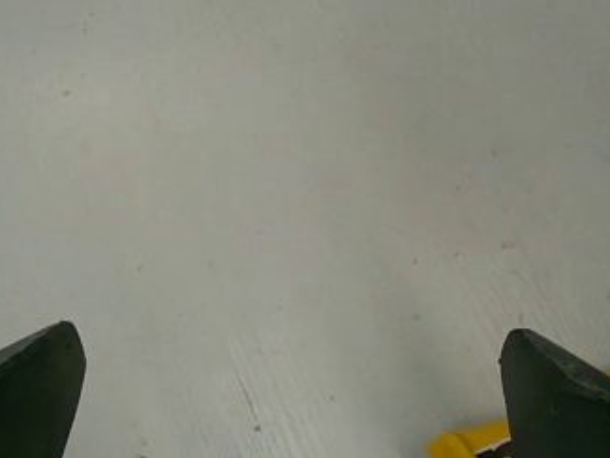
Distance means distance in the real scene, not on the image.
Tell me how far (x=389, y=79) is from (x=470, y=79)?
3.5 centimetres

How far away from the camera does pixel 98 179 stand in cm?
35.0

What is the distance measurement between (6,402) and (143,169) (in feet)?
0.784

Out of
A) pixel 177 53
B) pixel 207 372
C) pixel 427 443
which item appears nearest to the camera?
pixel 427 443

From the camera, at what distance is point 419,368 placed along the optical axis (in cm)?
30.5

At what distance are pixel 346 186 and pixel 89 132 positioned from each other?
0.128 meters

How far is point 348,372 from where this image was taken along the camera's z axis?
310 mm

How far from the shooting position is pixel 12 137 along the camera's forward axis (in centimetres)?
36.3

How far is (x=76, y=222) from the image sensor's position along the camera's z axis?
348 millimetres

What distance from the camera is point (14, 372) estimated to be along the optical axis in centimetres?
11.8

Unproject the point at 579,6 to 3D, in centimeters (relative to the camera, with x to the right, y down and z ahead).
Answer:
(11.9, -9.6, 32.0)

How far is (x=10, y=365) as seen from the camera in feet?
0.388

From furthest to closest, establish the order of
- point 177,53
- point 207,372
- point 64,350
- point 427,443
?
point 177,53, point 207,372, point 427,443, point 64,350

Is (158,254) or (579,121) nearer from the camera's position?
(579,121)

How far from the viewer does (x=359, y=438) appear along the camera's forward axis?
305mm

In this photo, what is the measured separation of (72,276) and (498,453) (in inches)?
8.05

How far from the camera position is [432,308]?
308 mm

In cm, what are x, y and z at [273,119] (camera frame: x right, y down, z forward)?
(-1.4, -5.0, 33.8)

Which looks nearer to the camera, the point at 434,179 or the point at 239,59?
the point at 434,179

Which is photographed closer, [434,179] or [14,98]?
[434,179]

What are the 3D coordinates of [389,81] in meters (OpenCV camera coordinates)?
(0.038, -0.065, 0.331)

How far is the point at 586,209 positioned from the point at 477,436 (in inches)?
4.16
